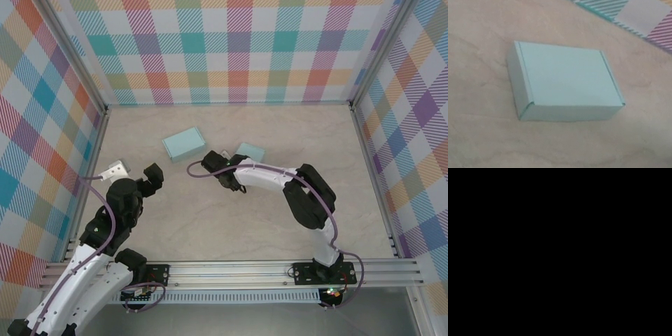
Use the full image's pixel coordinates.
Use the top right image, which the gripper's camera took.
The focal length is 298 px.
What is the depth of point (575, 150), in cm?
39.2
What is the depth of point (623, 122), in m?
0.459
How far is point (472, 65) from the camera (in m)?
0.410
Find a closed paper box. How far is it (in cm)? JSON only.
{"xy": [566, 83], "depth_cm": 40.3}
